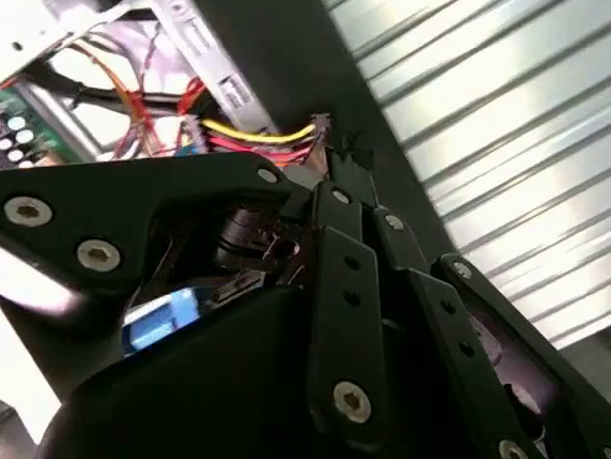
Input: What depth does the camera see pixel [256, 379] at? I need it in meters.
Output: roughly 0.071 meters
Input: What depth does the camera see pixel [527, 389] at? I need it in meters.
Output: roughly 0.104 meters
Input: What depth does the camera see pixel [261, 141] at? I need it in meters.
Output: roughly 0.173 meters
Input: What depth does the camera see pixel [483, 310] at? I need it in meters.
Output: roughly 0.114 meters
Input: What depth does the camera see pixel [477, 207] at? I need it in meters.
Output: roughly 0.416 meters
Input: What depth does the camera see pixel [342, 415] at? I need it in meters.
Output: roughly 0.064 meters
